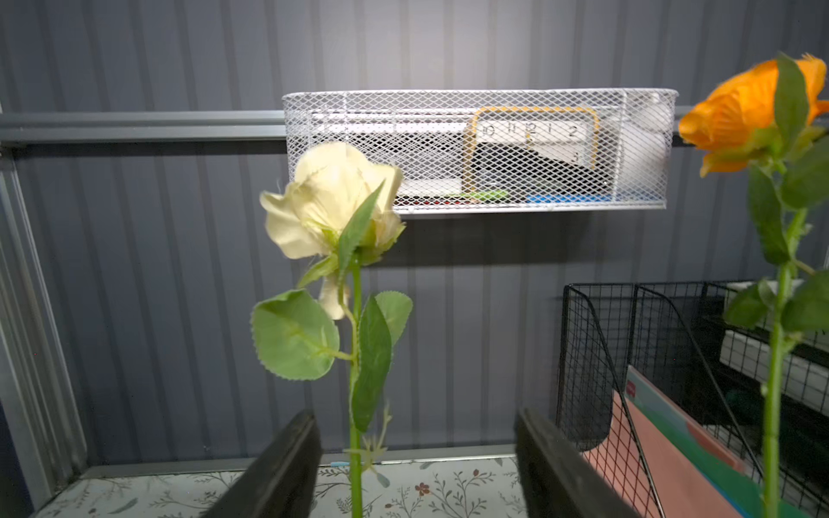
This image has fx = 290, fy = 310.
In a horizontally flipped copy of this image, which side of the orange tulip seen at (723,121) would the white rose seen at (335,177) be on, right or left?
right
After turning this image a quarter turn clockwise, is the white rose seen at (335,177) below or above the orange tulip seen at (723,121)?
above
